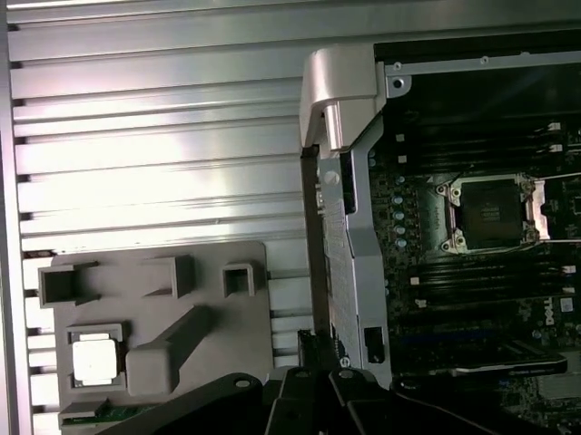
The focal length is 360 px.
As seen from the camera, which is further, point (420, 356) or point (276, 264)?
point (276, 264)

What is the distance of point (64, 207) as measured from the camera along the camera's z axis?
36.9cm

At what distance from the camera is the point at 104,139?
1.213ft

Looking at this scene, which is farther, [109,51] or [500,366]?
[109,51]

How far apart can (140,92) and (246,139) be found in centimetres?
12.1

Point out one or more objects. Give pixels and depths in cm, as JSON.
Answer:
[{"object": "grey moulded tray", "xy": [241, 325], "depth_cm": 36.1}]

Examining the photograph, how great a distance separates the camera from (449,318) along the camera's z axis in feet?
1.14

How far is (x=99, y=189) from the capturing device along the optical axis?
14.52 inches

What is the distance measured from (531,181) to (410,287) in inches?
6.12

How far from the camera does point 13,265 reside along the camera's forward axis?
14.49 inches

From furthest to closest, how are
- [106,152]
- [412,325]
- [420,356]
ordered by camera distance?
[106,152], [412,325], [420,356]

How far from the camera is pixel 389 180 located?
0.35 meters

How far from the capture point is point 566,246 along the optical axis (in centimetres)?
35.0

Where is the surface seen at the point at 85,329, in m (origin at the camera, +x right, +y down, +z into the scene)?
(-0.198, 0.103, 0.347)

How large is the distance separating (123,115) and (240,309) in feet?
0.77

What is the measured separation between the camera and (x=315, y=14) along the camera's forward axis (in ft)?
1.21

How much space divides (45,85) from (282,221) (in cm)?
28.5

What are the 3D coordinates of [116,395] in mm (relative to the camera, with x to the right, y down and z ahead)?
(-173, 173, 359)
